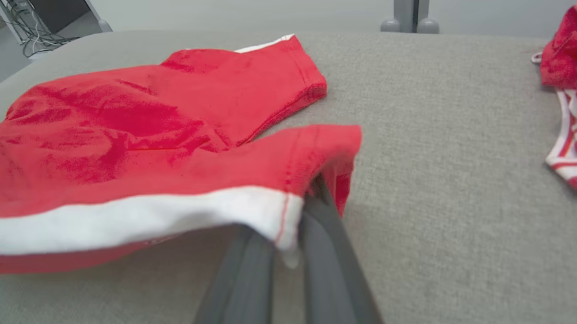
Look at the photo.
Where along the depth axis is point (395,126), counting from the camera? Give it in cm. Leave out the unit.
24
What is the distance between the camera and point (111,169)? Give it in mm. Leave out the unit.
239
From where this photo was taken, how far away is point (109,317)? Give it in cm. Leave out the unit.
19
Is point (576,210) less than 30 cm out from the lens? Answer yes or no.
Yes.
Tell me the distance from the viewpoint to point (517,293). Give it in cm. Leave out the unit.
15
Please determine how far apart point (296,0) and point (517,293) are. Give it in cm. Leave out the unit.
67
